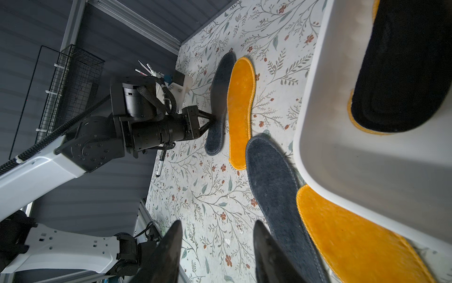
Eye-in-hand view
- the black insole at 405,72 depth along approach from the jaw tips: 11.0 cm
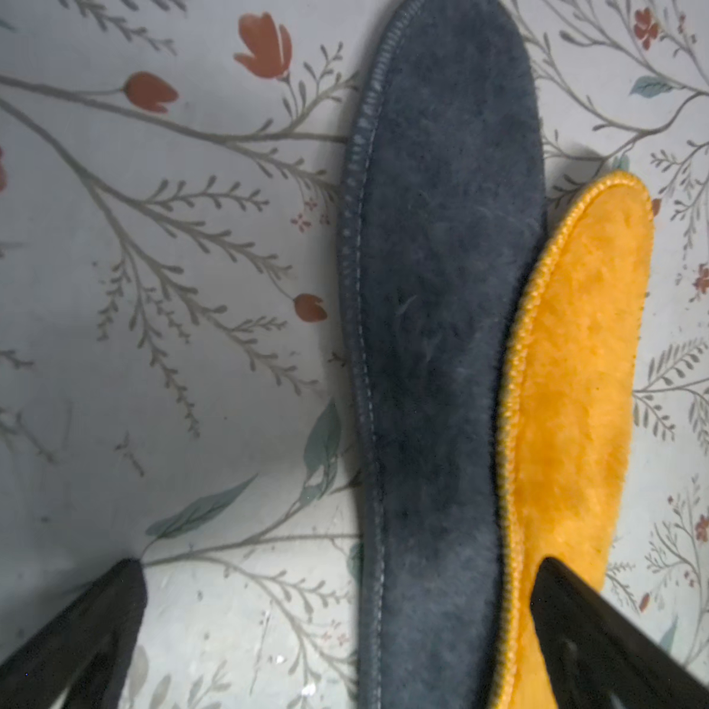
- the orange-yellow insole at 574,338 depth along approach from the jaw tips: 6.4 cm
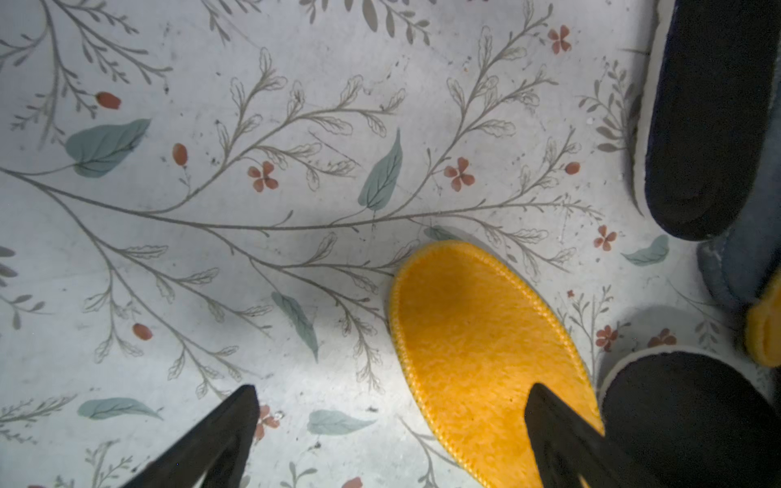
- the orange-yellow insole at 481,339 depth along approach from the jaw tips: 3.5 cm
